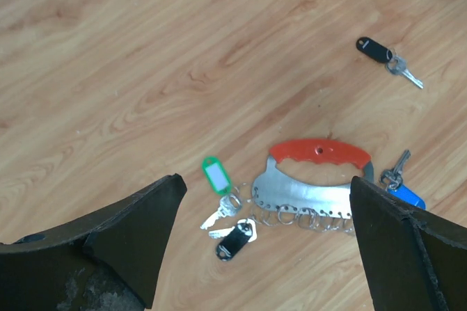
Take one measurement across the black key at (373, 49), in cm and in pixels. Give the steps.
Real size ≈ 4.8 cm
Opposite edges: (357, 40), (390, 59)
Size in the image = sqrt((390 - 357)^2 + (59 - 40)^2) = 38 px
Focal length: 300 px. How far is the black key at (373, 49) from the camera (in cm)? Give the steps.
Depth = focal length * real size / size in the image = 300 * 4.8 / 38 = 37.9 cm
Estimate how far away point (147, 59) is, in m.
0.379
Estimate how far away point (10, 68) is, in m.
0.377
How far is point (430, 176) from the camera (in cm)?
35.0
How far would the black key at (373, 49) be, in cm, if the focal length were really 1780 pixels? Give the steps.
Depth = focal length * real size / size in the image = 1780 * 4.8 / 38 = 224.8 cm
